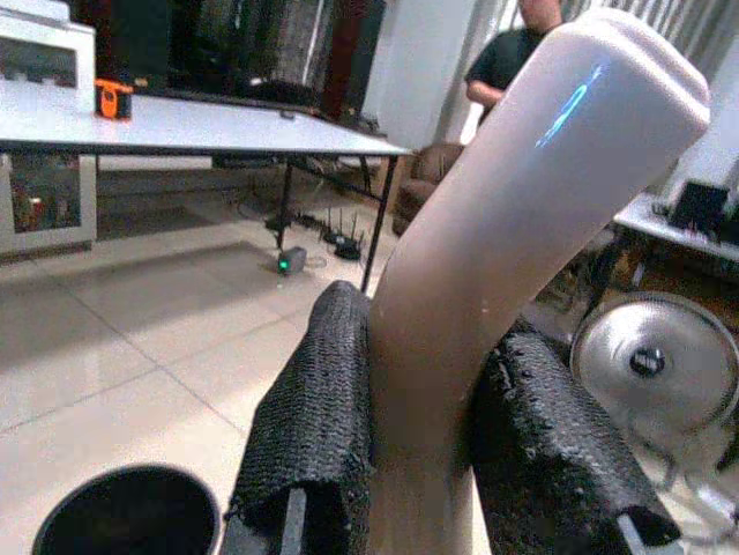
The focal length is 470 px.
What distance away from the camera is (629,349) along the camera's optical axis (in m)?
1.331

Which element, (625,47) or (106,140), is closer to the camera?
(625,47)

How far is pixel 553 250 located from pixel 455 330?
0.060ft

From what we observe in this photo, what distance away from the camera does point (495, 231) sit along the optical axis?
0.067 metres

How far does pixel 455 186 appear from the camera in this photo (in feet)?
0.236

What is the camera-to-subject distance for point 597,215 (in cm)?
6.7

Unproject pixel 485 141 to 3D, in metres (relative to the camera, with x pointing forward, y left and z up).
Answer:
(0.071, -0.017, 0.020)

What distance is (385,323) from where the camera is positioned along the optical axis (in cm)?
7.5

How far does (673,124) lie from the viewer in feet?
0.211

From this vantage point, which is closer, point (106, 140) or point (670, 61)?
point (670, 61)

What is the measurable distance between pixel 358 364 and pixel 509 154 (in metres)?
0.037

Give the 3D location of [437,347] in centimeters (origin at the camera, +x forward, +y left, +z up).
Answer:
(7.0, -1.0, -1.1)

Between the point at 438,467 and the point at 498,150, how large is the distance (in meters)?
0.052

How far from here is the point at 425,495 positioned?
0.080 meters

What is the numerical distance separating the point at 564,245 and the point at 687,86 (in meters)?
0.027

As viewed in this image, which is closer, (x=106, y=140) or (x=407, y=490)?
(x=407, y=490)

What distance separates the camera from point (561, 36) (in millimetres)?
68
